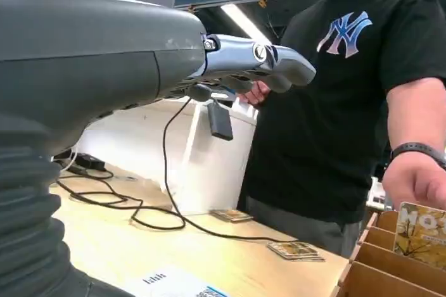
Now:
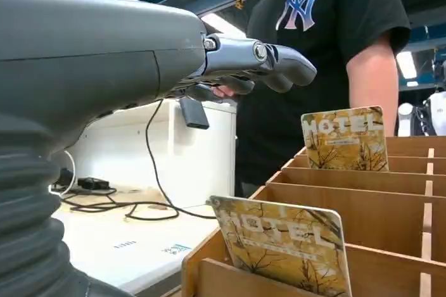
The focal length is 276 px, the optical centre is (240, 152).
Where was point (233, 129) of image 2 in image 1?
[250, 141]
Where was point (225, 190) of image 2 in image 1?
[228, 202]
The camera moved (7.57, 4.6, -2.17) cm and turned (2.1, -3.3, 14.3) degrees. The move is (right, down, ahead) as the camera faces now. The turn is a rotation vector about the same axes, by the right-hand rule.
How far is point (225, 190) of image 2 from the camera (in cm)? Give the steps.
Same point in image 1: (228, 202)
Lens distortion: small
Without the rotation = (228, 202) rotated by (-2.1, 3.3, -14.3) degrees = (258, 212)
Disparity in x = 258 - 225 = 33 px
Pixels from centre = 258 - 240 = 18 px
Depth = (focal length × move right - pixels from centre × move ahead) / disparity = (276 × 7.57 - 18 × (-2.17)) / 33 = (2089.32 - (-39.06)) / 33 = 2128.38 / 33 = 64.5 cm
